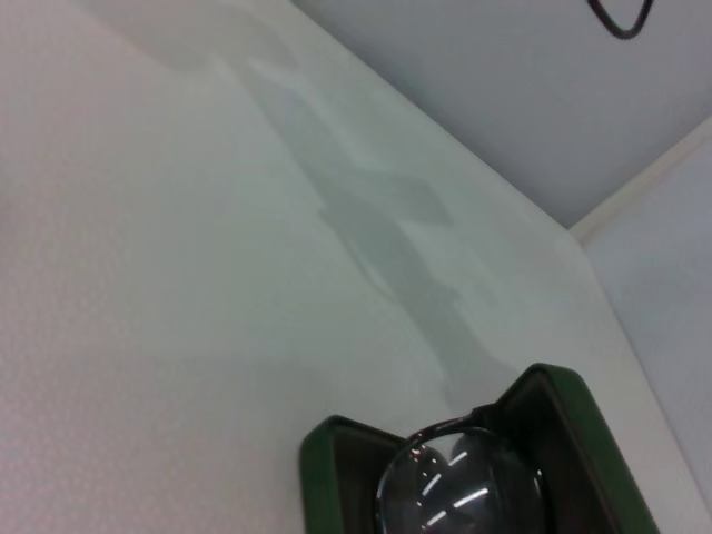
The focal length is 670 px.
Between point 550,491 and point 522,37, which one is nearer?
point 550,491

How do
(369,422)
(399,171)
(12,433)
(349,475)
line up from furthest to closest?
1. (399,171)
2. (369,422)
3. (349,475)
4. (12,433)

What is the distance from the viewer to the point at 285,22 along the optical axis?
505 millimetres

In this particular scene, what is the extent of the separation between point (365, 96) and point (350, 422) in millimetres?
339

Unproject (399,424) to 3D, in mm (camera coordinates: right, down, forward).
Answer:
(15, 65, 283)

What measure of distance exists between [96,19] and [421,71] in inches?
12.85

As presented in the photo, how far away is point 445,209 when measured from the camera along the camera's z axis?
485 mm

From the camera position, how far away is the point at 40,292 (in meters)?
0.201

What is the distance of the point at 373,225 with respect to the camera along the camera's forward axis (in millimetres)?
384

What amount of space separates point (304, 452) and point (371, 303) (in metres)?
0.110

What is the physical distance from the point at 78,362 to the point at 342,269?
15.3 centimetres

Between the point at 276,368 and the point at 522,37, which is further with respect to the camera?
the point at 522,37

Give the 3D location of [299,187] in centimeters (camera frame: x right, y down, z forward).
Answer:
(-3.3, -4.3, 35.2)

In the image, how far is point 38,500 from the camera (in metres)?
0.165

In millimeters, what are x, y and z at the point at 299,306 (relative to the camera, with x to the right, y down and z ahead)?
(-27, 16, 285)

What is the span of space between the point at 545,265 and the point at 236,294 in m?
0.375

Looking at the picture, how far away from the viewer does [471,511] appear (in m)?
0.222

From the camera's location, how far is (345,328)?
0.298 metres

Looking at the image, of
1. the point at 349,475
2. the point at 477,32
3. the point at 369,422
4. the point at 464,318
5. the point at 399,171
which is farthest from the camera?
the point at 477,32

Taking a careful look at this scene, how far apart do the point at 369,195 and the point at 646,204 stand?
0.360 metres

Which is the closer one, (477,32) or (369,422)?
(369,422)

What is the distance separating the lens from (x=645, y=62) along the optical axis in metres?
0.591

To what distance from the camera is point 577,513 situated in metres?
0.219
